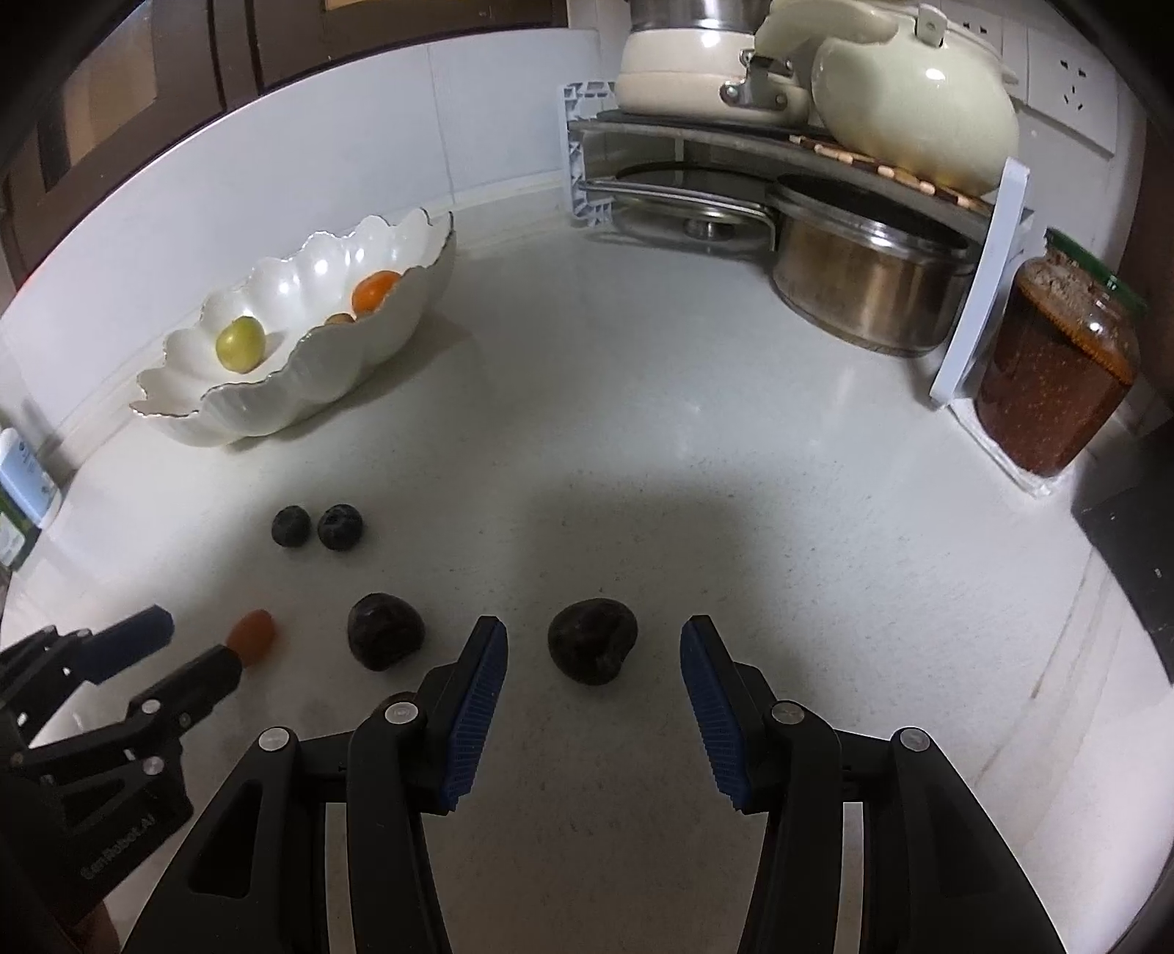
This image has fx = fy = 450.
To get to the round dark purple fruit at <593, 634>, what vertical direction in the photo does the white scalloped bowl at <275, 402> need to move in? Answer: down
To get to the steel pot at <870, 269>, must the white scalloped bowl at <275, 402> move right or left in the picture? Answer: right
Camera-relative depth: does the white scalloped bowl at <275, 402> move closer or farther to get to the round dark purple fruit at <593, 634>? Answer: closer
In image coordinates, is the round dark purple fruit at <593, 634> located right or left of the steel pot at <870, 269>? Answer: left
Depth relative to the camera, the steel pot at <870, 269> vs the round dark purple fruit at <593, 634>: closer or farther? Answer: farther
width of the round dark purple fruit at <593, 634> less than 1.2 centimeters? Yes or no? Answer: No
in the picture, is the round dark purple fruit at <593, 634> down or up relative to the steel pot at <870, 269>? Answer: down
